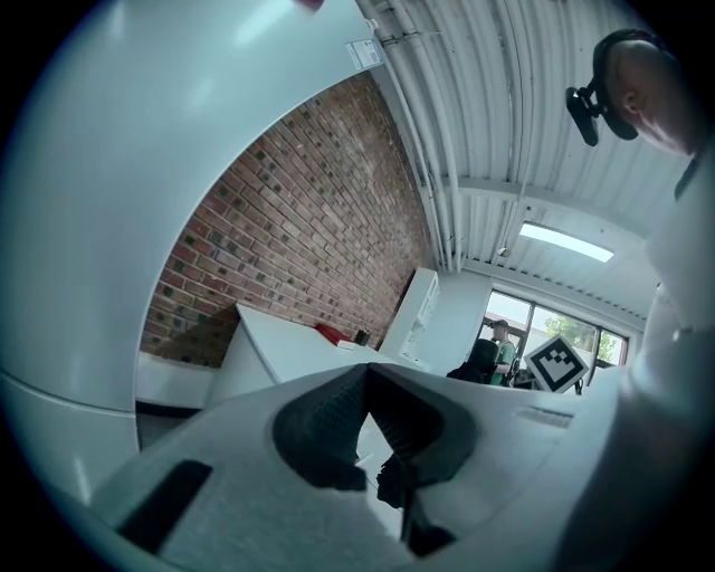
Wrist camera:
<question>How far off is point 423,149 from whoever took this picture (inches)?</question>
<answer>~51.9 inches</answer>
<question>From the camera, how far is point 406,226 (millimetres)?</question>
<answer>~1829 millimetres</answer>
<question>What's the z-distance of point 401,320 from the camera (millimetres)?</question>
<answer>~2081 millimetres</answer>
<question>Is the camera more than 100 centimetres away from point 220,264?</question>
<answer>nope</answer>
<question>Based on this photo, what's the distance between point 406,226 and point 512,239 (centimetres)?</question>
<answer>~180.8 centimetres</answer>
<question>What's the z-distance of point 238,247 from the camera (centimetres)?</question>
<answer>~66.3 centimetres</answer>
